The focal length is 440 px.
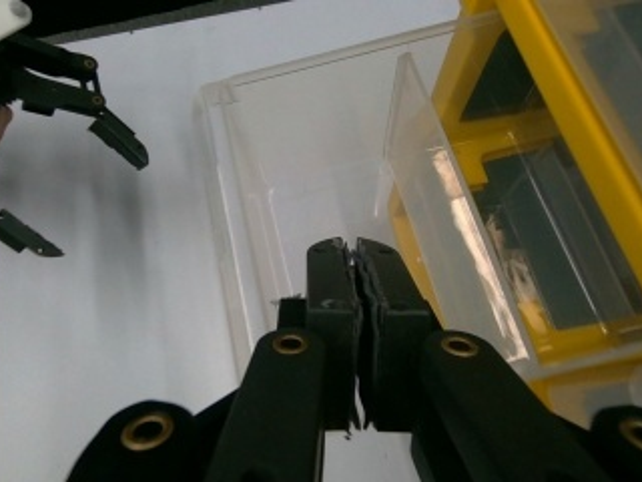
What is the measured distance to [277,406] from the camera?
0.184 ft

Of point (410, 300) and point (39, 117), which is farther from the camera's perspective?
point (39, 117)

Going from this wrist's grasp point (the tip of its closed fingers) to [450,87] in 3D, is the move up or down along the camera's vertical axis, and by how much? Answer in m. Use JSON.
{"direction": "up", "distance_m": 0.077}

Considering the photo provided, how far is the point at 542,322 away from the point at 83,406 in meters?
0.298

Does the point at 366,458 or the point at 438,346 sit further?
the point at 366,458

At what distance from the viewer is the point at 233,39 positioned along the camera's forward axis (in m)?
0.423

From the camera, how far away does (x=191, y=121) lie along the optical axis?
1.278 ft

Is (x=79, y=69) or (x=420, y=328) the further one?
(x=79, y=69)

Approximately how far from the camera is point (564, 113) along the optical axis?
0.133 metres

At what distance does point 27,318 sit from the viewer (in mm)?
319

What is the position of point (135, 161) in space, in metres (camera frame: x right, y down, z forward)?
(-0.124, -0.053, 0.287)

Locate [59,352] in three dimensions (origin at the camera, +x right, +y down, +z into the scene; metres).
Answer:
(-0.193, 0.082, 0.313)

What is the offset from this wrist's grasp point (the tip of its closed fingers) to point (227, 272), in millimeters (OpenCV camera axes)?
(-77, 18, 224)

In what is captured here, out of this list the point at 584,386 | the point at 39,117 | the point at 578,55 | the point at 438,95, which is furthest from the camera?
the point at 39,117

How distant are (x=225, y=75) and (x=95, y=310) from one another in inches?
9.42

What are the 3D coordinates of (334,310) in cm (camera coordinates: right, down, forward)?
(0.2, 1.2, 7.7)

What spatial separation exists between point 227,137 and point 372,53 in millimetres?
70

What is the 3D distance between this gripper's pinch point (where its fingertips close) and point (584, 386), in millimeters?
113

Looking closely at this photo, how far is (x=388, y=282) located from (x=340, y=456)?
0.245 metres

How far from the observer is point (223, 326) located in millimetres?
323

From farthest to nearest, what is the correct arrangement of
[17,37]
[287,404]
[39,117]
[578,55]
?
[39,117] → [17,37] → [578,55] → [287,404]

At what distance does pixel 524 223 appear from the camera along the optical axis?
0.736 ft

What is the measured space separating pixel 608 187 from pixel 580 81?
1.28 inches

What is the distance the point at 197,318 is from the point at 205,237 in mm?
65

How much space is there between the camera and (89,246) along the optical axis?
345 millimetres

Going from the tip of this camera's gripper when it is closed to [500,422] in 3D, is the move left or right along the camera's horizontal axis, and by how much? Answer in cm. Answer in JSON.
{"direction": "right", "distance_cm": 1.7}

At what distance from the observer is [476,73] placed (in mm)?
195
